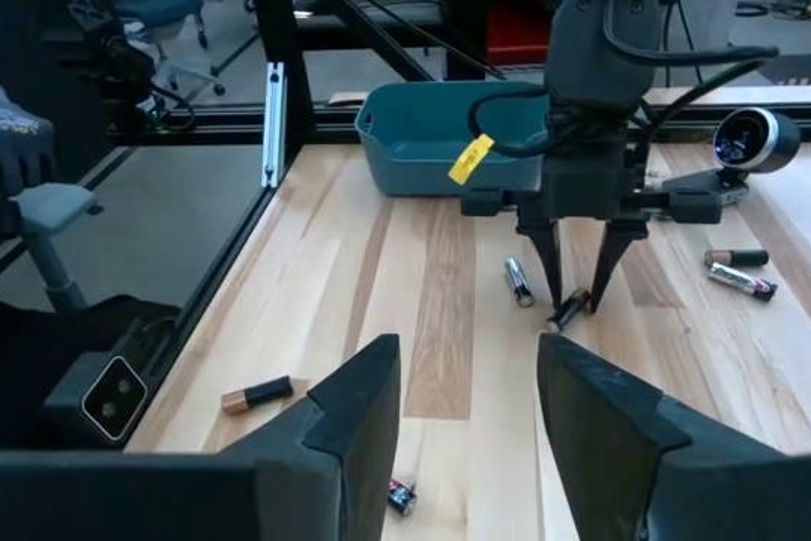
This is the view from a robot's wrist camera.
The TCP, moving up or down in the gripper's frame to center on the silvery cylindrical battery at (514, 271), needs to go 92 mm down.
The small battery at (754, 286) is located 390 mm from the end effector's fingertips.
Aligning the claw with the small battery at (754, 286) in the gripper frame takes 263 mm right and 93 mm down.
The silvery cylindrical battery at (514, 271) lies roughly 324 mm from the fingertips.
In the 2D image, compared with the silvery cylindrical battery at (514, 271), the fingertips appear lower.
